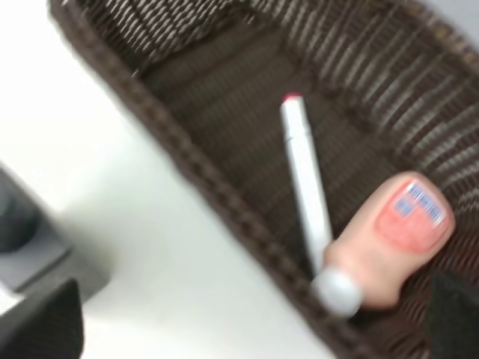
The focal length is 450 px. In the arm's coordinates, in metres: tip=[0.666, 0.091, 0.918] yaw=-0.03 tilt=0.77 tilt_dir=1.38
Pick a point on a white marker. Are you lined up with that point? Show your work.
White marker: pixel (306, 180)
Spot straight below the gripper: (200, 332)
Error right in the image ≈ 0.076 m
Error up in the image ≈ 0.106 m
Image right, in the arm's axes = (cos(yaw), sin(yaw)) = (cos(-0.03), sin(-0.03)) = (1.000, -0.030)
Image up, in the arm's axes = (-sin(yaw), cos(yaw)) = (0.030, 1.000)
Move = error right × image right + error up × image up = 0.076 × (1.000, -0.030) + 0.106 × (0.030, 1.000) = (0.079, 0.104) m
Goal = tip + move = (0.666, 0.091) + (0.079, 0.104) = (0.745, 0.195) m
Distance to move = √(0.079² + 0.104²) = 0.131 m
Lined up (within 0.02 m)? 0.131 ≥ 0.02, so no
